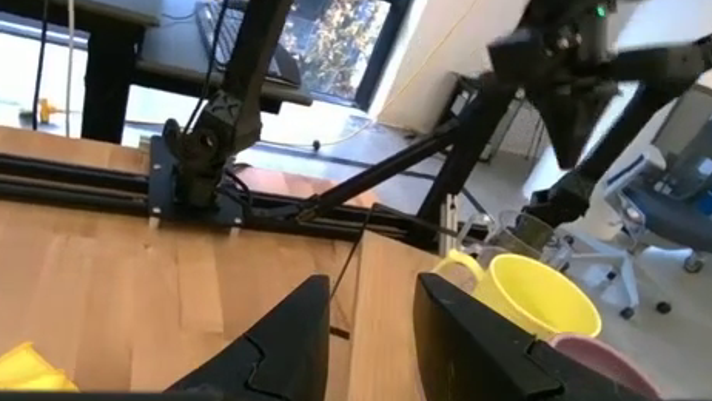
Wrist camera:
Query: How far into the scene is pixel (415,22), counting from the camera? Use a full sentence.
Result: Looking through the camera, pixel (415,22) is about 3229 mm away.
Query: What depth would a depth sensor at the camera report for the mugs seen at (530,295)? Use a full sentence.
Result: By my estimate, the mugs seen at (530,295) are 400 mm from the camera.
Query: Work out how far pixel (110,67) is from the camera's viewpoint. Use a full sentence.
Result: Relative to the camera, pixel (110,67) sits at a depth of 889 mm.
Query: the depth at pixel (643,279)? Use a full sentence.
Result: Seen from the camera, pixel (643,279) lies at a depth of 3113 mm.
Query: How big is the depth gap between pixel (700,272) and pixel (429,383)? Use a full sentence.
Result: Pixel (700,272) sits deeper in the scene than pixel (429,383), by 3486 mm.
